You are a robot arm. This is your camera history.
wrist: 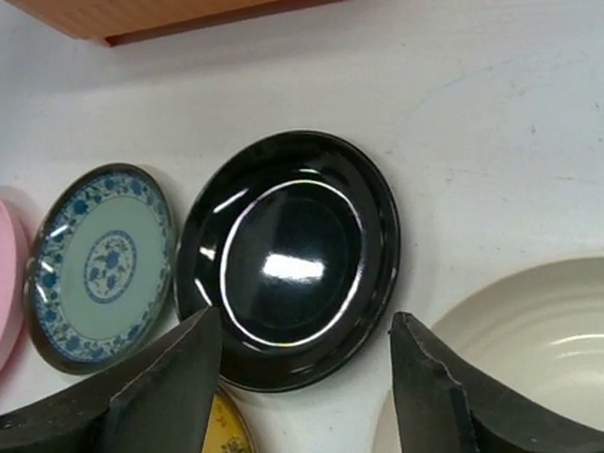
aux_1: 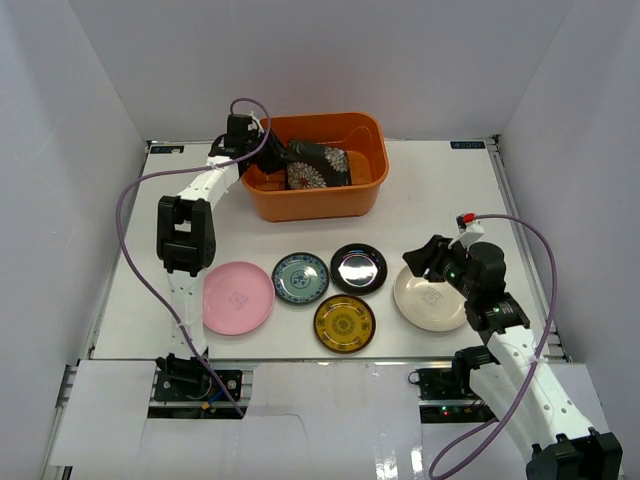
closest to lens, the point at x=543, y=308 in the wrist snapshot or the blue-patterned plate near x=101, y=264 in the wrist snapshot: The point at x=543, y=308 in the wrist snapshot.
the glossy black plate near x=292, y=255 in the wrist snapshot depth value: 32.4 centimetres.
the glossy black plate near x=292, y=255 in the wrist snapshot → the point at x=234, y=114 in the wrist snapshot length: 11.9 centimetres.
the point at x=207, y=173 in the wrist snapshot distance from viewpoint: 38.5 centimetres.
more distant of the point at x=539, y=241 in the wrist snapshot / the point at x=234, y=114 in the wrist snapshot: The point at x=234, y=114 in the wrist snapshot.
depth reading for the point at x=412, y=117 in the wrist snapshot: 31.3 centimetres.
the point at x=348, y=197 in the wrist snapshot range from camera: 31.0 centimetres.
